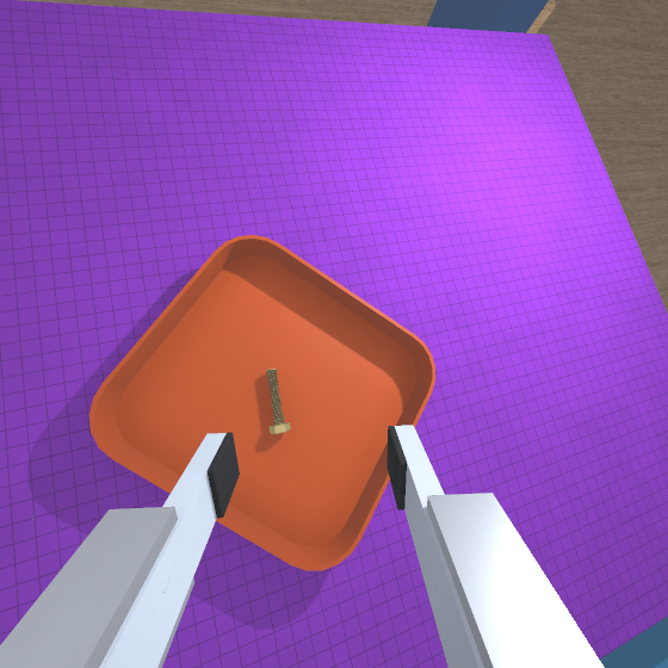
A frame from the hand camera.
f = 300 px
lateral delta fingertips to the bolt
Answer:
left 4.9 cm
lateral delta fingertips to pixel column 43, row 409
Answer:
left 26.8 cm
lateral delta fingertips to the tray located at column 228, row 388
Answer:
left 10.2 cm
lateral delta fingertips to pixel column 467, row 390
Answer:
right 18.4 cm
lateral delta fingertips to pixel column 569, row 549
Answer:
right 30.3 cm
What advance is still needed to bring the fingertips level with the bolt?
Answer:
17.8 cm
